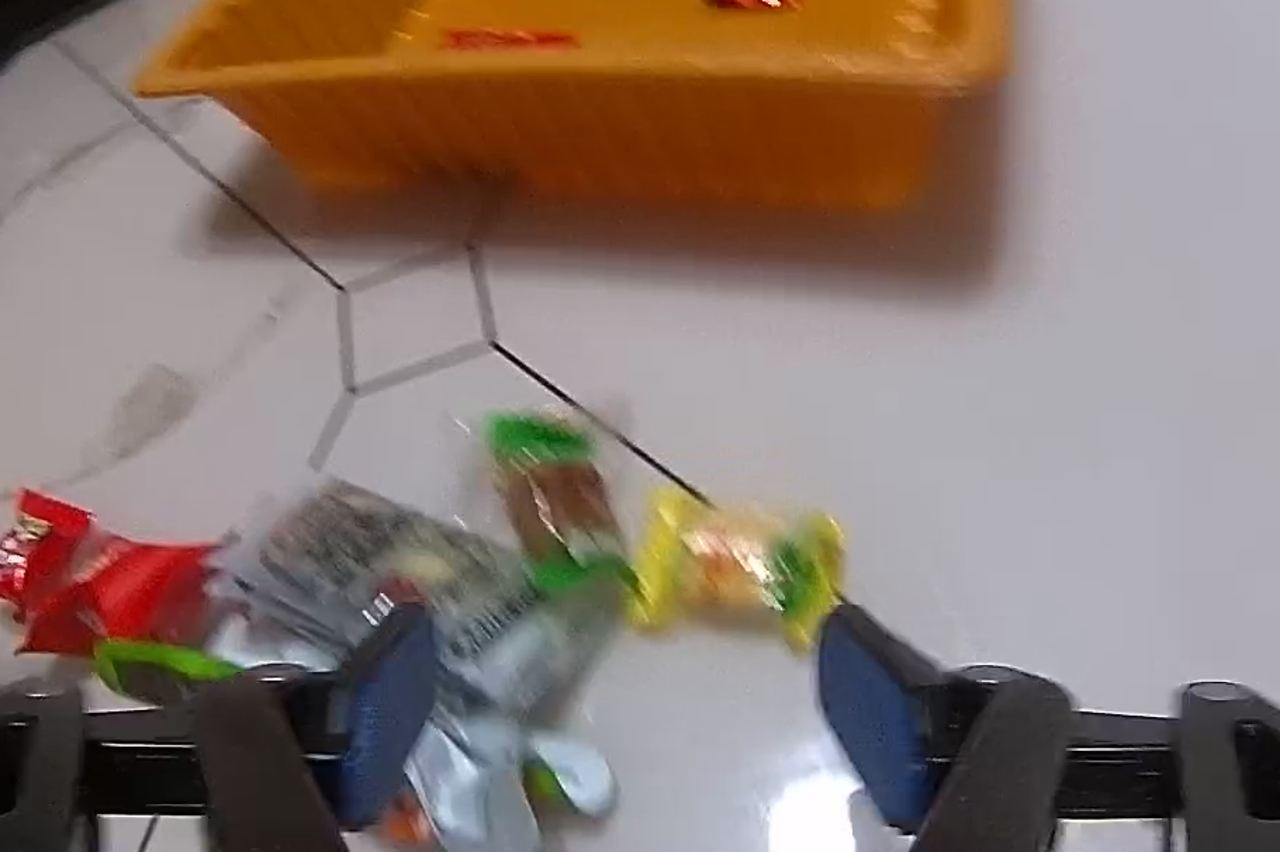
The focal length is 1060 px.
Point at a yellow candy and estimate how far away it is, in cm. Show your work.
Position in the image: (739, 563)
Edge pixels: (634, 555), (842, 585)
Span in the image = √((842 - 634)² + (585 - 555)²) = 210 px
Real span ≈ 4.7 cm
Distance from the camera = focal length · real span / span in the image = 1060 · 4.7 / 210 = 23.7 cm
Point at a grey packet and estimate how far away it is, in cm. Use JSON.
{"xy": [402, 570], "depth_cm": 22.5}
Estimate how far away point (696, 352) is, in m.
0.280
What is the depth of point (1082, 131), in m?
0.298
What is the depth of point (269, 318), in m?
0.331
